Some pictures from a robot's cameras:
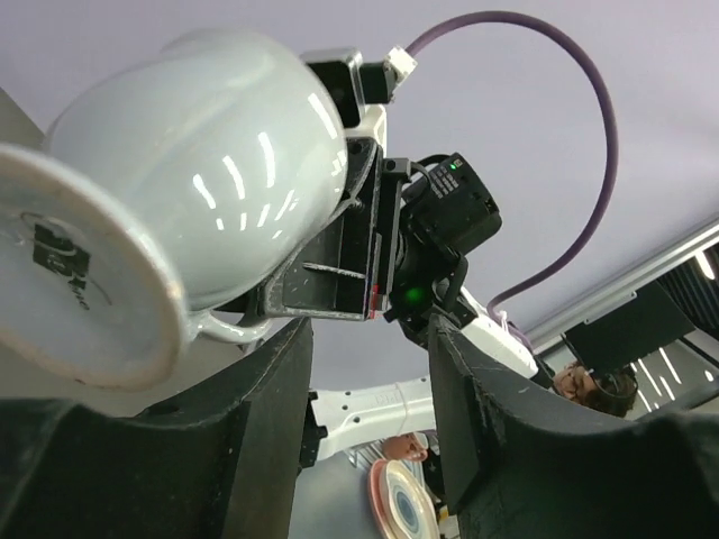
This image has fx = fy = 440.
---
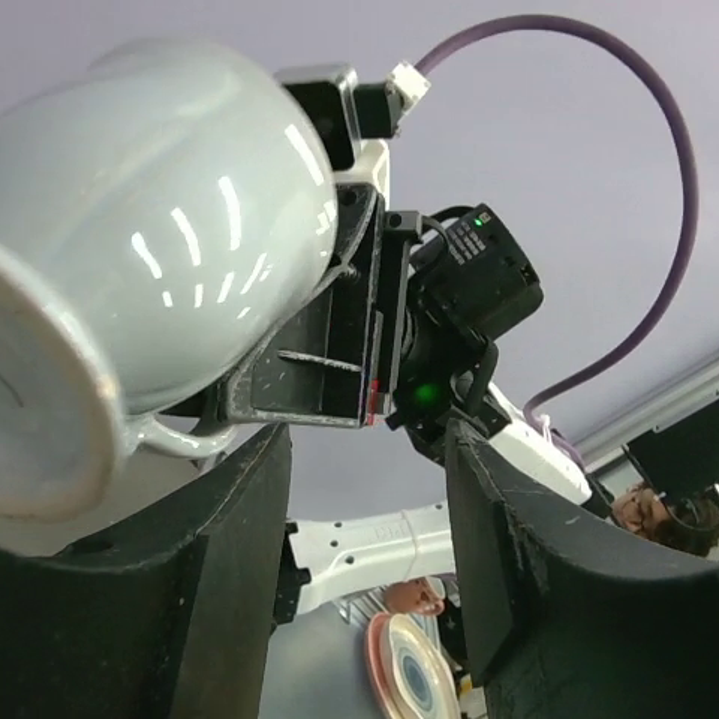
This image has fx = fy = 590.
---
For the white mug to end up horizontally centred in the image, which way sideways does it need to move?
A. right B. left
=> A
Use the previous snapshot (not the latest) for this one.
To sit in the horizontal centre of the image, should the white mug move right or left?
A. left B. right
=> B
